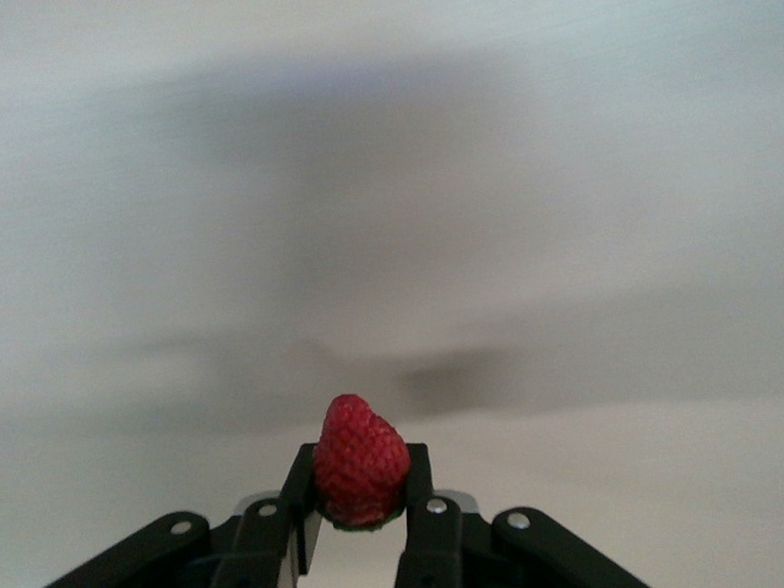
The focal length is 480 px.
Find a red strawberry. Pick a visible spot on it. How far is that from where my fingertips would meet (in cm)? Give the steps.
Where the fingertips would meet: pixel (363, 468), depth ≈ 16.4 cm
Red strawberry: pixel (360, 453), depth ≈ 13.0 cm
Ahead = object depth - fingertip depth = 13.0 - 16.4 = -3.4 cm
Right of the fingertips ≈ 0.1 cm
Down from the fingertips ≈ -1.6 cm
Total distance = √(ahead² + right² + down²) = √((-3.4)² + 0.1² + (-1.6)²) = 3.8 cm
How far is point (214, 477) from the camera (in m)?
0.228
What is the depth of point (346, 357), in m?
0.188
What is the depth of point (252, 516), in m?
0.114
